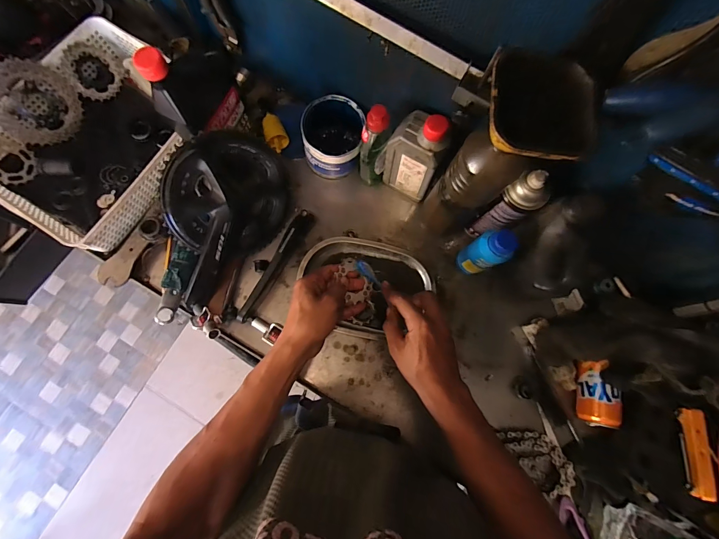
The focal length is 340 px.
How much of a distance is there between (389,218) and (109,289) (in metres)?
1.35

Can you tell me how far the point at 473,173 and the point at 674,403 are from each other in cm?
45.5

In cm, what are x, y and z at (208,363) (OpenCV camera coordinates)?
(-61.2, 38.1, 136.7)

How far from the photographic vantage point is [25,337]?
4.473 feet

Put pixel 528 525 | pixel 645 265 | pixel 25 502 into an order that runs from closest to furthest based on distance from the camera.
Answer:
pixel 528 525 → pixel 645 265 → pixel 25 502

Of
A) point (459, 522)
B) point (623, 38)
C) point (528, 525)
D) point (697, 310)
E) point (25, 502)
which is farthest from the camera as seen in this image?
point (25, 502)

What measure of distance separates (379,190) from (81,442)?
150.1cm

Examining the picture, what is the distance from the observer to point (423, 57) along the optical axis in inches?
14.77

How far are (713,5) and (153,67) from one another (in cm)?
49.1

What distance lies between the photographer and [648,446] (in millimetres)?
483

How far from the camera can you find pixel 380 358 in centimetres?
55.0

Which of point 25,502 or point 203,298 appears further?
point 25,502

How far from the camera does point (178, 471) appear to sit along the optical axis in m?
0.35

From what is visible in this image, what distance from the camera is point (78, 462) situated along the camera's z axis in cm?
126.8

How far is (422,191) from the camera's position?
1.840 ft

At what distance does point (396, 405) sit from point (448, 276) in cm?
22.8

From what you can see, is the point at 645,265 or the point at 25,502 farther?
the point at 25,502

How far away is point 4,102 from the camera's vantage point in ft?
1.68

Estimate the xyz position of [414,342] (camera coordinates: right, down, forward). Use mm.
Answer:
(68, 91, 417)

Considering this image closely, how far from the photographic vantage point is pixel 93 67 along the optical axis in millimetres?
579

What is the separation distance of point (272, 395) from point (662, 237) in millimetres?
579

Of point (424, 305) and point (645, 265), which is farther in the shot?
point (645, 265)

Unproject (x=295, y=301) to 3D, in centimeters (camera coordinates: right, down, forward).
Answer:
(-8.2, 4.1, 43.1)
